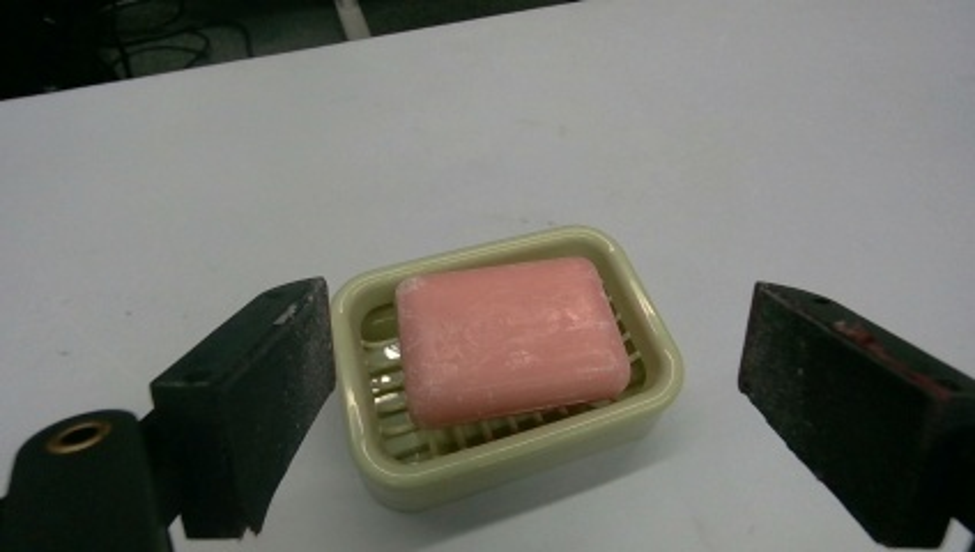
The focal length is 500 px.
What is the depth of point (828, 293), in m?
0.241
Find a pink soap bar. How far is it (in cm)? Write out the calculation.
Pixel: (513, 350)
Edge pixels: (402, 355), (613, 320)
Apparent size = sqrt((613 - 402)**2 + (355 - 320)**2) = 214 px
Real size ~ 7.3 cm
Depth = focal length * real size / apparent size = 500 * 7.3 / 214 = 17.1 cm
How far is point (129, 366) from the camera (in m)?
0.203
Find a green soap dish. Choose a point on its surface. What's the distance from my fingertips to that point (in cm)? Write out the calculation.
Where the fingertips would meet: pixel (530, 309), depth ~ 11.4 cm
Green soap dish: pixel (424, 465), depth ~ 15.9 cm
Ahead = object depth - fingertip depth = 15.9 - 11.4 = 4.5 cm
Right of the fingertips ~ -3.0 cm
Down from the fingertips ~ 5.3 cm
Straight-line distance = sqrt(ahead**2 + right**2 + down**2) = sqrt(4.5**2 + (-3.0)**2 + 5.3**2) = 7.6 cm
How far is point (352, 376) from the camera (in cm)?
17.4
